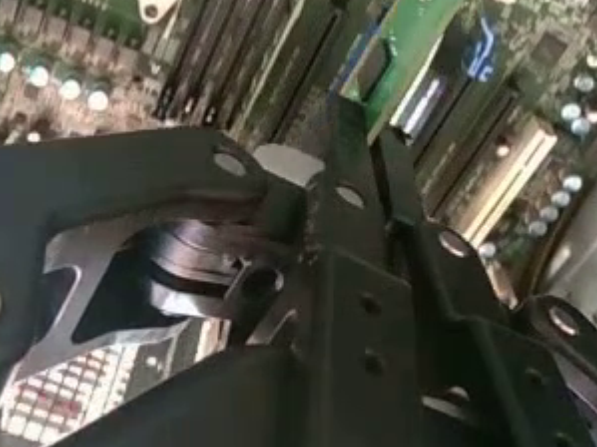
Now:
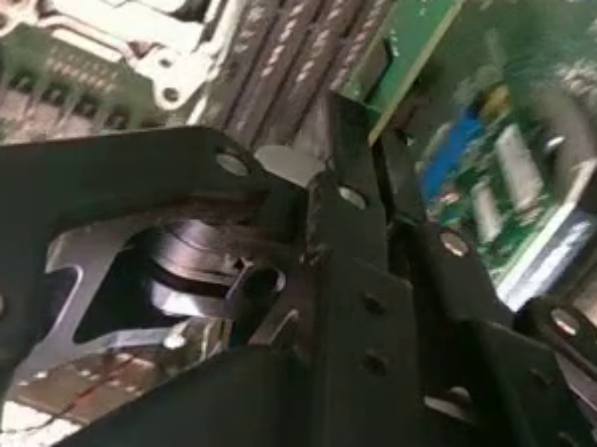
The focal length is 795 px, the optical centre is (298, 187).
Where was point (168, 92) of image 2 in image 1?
[149, 9]
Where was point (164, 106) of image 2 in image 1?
[147, 20]
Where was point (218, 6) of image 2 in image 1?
out of view
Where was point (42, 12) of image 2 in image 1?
out of view
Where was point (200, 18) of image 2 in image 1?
out of view
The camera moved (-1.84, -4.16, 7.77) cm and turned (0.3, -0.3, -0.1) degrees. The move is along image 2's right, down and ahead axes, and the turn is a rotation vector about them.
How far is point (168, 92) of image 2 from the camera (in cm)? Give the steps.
In image 1: (149, 9)
Lens distortion: small
Without the rotation = (149, 9) rotated by (-0.3, 0.3, 0.1) degrees = (154, 13)
Disparity in y = 13 − 92 = -79 px
Pixels from centre = 13 − 187 = -174 px
Depth = (focal length × move down − pixels from centre × move ahead) / disparity = (795 × (-4.16) − (-174) × 7.77) / (-79) = (-3307.2 − (-1351.98)) / (-79) = -1955.22 / (-79) = 24.7 cm
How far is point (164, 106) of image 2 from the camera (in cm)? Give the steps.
In image 1: (147, 20)
Lens distortion: small
Without the rotation = (147, 20) rotated by (-0.3, 0.3, 0.1) degrees = (152, 24)
Disparity in y = 24 − 106 = -82 px
Pixels from centre = 24 − 187 = -163 px
Depth = (focal length × move down − pixels from centre × move ahead) / disparity = (795 × (-4.16) − (-163) × 7.77) / (-82) = (-3307.2 − (-1266.51)) / (-82) = -2040.69 / (-82) = 24.9 cm
